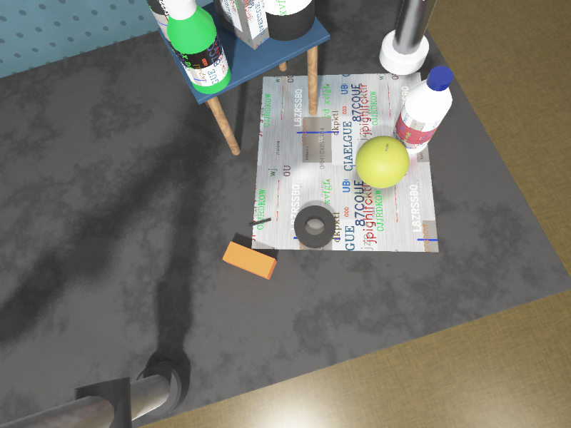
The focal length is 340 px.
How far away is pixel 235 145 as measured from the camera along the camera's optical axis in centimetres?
58.0

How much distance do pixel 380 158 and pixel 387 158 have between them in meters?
0.01

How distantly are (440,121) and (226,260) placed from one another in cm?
38.1

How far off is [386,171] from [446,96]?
12.6 centimetres

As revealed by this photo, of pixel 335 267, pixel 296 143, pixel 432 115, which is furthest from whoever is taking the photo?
pixel 296 143

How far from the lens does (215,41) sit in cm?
37.9

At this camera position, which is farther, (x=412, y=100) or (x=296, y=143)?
(x=296, y=143)

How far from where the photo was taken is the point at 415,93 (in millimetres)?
476

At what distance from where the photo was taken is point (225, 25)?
46.6 cm

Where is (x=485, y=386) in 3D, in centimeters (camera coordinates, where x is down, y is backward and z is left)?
(52.3, -102.4, -60.5)

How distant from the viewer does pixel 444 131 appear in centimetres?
58.8

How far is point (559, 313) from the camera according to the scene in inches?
42.07

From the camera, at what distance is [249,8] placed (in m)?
0.40

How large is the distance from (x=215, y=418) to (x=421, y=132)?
3.375 ft

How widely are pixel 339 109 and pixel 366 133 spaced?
0.224ft

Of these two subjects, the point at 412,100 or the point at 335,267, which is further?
the point at 335,267

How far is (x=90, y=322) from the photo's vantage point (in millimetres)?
538

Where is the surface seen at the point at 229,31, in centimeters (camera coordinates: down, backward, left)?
(-25.3, -46.9, 7.7)

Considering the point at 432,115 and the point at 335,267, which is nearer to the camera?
the point at 432,115

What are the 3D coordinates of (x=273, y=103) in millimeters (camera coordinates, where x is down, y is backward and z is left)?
(-206, -634, 23)

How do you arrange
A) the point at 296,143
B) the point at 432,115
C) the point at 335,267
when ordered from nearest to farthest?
1. the point at 432,115
2. the point at 335,267
3. the point at 296,143

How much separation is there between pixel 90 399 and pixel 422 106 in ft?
1.70

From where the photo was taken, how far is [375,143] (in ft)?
1.68
